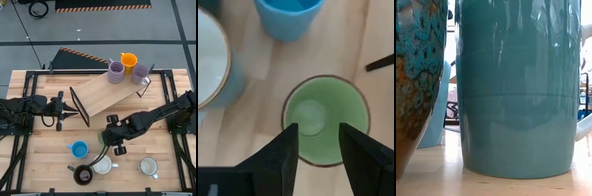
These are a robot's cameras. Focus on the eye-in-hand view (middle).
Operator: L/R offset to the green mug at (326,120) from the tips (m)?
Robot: right 0.023 m
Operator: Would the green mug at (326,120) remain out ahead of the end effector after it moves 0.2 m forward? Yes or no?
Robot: no
